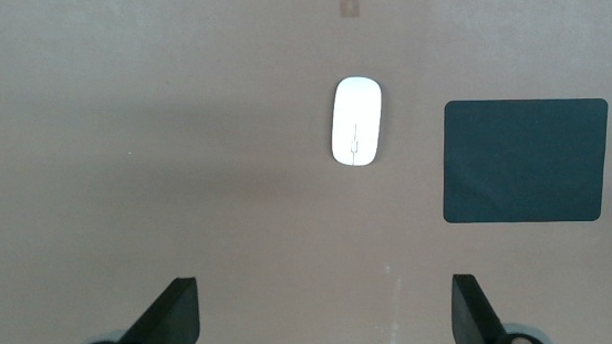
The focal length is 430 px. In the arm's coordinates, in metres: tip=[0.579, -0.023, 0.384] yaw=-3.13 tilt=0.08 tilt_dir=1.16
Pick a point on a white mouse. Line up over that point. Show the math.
White mouse: pixel (356, 103)
Where the gripper would land: (356, 123)
Offset right in the picture ~ 0.000 m
Offset up in the picture ~ 0.025 m
Picture right, in the arm's axes = (cos(yaw), sin(yaw)) = (cos(-3.13), sin(-3.13)) = (-1.000, -0.012)
Picture up, in the arm's axes = (-sin(yaw), cos(yaw)) = (0.012, -1.000)
Move = offset right * picture right + offset up * picture up = 0.000 * (-1.000, -0.012) + 0.025 * (0.012, -1.000) = (0.000, -0.025) m
New position = tip + move = (0.579, -0.023) + (0.000, -0.025) = (0.579, -0.048) m
Length of the move = sqrt(0.000**2 + (-0.025)**2) = 0.025 m
Lined up before moving (within 0.02 m)? 0.025 >= 0.02, so no
